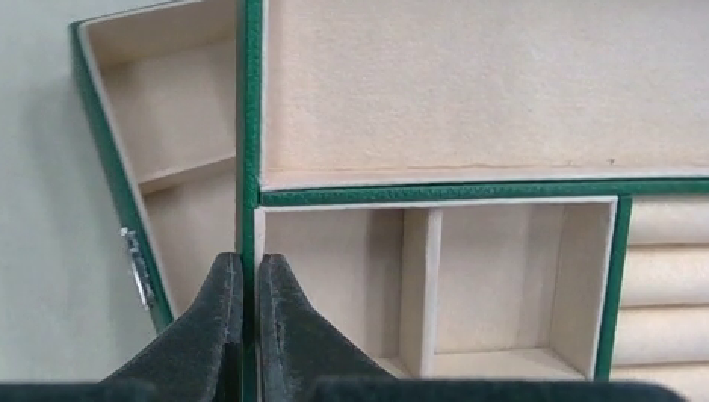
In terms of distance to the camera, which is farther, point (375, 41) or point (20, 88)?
point (20, 88)

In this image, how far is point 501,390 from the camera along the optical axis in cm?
3.5

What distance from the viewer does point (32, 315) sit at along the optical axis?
300mm

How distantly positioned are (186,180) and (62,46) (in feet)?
0.323

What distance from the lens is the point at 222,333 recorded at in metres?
0.093

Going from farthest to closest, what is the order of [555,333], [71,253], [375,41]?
[71,253]
[555,333]
[375,41]

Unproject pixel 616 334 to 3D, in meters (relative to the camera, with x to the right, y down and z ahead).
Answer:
(0.062, 0.032, 0.169)

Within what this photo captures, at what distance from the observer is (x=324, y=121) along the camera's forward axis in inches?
5.99

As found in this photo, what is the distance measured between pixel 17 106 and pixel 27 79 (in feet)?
0.052

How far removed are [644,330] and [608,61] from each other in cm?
6.6

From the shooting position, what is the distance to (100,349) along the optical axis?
30.8 cm

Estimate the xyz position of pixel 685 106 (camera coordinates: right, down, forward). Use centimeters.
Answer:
(8.0, -2.3, 17.3)

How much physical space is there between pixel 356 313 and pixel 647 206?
0.073m

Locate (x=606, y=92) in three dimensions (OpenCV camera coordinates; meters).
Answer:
(0.060, -0.026, 0.168)

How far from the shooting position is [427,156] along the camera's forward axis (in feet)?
0.525

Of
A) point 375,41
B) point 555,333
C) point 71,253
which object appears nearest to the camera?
point 375,41

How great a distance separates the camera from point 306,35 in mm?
147

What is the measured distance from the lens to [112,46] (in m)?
0.308

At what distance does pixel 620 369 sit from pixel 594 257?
0.105 feet

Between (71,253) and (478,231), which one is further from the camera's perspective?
(71,253)

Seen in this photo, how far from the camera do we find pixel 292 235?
0.518 ft

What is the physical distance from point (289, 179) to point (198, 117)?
218mm

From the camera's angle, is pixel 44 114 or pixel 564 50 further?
pixel 44 114
